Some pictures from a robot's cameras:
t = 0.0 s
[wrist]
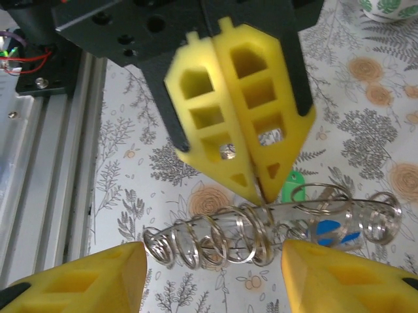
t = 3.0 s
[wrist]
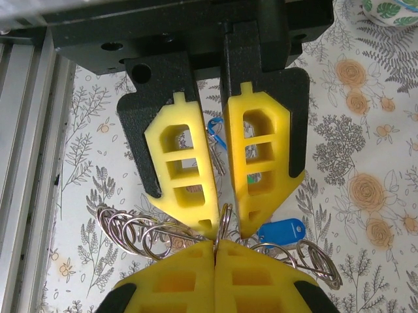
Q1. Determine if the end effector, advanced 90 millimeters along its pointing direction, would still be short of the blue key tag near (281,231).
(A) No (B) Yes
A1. B

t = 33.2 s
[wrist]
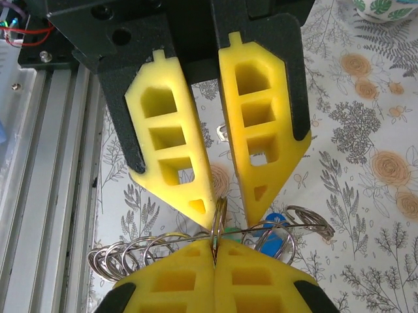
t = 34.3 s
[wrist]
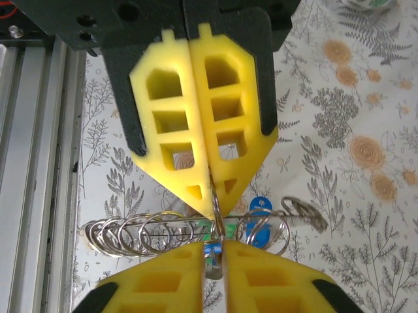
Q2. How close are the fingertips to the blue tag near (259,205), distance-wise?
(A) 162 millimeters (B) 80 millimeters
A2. A

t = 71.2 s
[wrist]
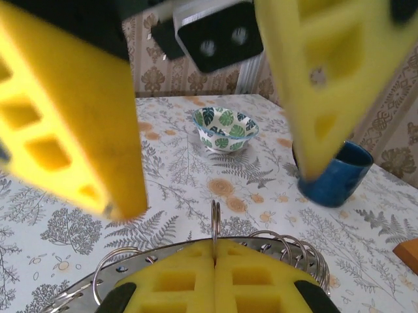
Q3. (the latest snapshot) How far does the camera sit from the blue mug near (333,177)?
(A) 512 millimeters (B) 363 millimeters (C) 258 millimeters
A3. B

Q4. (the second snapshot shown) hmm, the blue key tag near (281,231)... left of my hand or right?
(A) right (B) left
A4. A

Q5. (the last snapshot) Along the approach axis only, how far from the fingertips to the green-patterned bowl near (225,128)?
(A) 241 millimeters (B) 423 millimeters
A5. B

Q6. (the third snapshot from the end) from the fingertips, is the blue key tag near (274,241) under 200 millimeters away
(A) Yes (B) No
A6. A

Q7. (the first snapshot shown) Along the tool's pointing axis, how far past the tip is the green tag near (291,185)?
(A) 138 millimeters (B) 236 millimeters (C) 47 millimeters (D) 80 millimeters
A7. A

